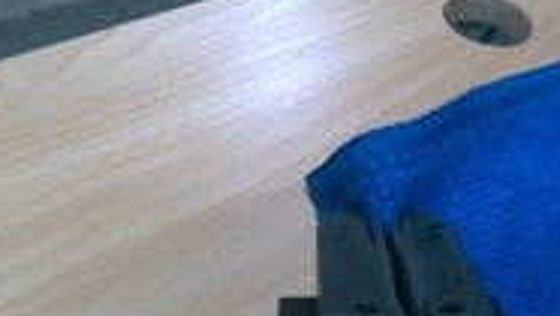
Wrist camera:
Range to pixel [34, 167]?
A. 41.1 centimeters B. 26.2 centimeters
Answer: B.
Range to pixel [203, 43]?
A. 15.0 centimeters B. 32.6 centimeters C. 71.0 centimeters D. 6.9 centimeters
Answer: B.
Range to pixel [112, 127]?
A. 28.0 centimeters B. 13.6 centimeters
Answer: A.
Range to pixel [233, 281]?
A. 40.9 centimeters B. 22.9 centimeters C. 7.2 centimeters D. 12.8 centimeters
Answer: B.
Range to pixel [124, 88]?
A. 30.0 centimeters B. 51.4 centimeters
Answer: A.
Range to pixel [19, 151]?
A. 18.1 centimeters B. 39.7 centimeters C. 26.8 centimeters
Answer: C.
